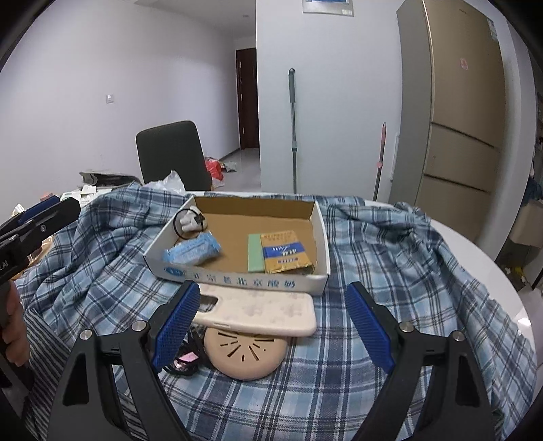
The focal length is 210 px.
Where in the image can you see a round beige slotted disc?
(245, 356)

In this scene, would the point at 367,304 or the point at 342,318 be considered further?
the point at 342,318

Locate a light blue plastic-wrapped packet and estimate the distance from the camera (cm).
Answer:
(191, 250), 27.4 cm

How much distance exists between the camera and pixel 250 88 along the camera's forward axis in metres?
3.36

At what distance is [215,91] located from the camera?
108.79 inches

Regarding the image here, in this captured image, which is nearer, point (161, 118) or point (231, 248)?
point (231, 248)

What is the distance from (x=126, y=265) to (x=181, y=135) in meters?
0.88

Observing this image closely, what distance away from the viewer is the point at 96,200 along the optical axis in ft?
0.99

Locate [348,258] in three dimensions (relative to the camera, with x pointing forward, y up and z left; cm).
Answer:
(30.0, -4.9, -11.8)

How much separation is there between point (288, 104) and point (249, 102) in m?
2.91

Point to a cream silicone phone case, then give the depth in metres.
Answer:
[258, 313], 0.195 metres

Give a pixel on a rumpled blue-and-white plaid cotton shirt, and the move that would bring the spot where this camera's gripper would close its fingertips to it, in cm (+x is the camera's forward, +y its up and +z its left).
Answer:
(357, 244), offset (19.6, 0.8, -14.3)

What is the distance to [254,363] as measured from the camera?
15.8 centimetres

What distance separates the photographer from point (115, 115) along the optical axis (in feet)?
4.12

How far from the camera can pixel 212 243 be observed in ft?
0.96

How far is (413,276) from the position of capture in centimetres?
24.2

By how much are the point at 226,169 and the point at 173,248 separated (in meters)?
2.90

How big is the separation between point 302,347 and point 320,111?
1.32 meters

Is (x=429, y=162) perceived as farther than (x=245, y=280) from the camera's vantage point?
Yes

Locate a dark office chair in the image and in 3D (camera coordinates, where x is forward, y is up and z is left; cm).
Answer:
[173, 156], at (98.5, 37.7, 52.0)

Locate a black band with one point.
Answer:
(188, 220)

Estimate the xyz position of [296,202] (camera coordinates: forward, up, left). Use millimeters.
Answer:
(376, 44, -46)

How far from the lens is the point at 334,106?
1.11 m
